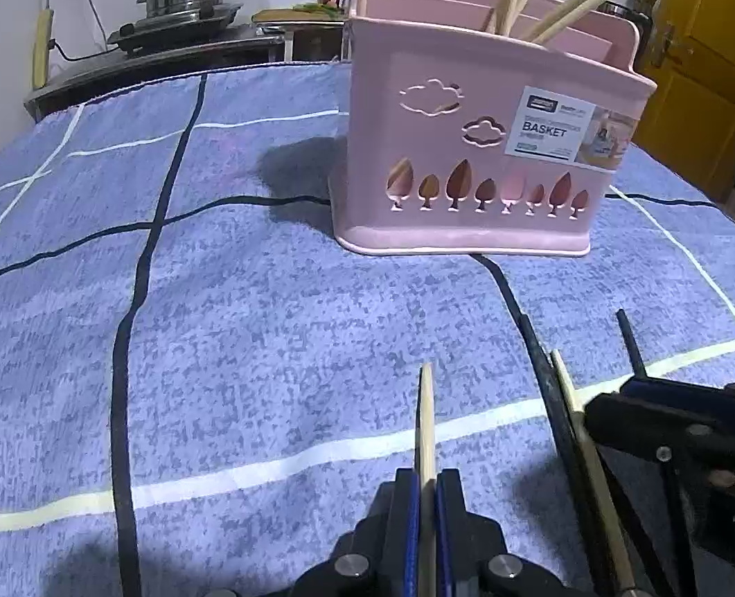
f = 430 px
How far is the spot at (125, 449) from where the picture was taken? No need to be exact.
120 mm

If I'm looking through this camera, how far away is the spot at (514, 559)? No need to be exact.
69 mm

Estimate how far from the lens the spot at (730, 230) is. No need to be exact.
290 mm

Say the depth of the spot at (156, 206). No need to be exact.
230 mm

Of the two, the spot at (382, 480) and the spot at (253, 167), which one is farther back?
The spot at (253, 167)

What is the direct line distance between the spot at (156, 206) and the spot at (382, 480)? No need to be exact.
204 mm

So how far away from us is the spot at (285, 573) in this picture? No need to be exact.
97 mm

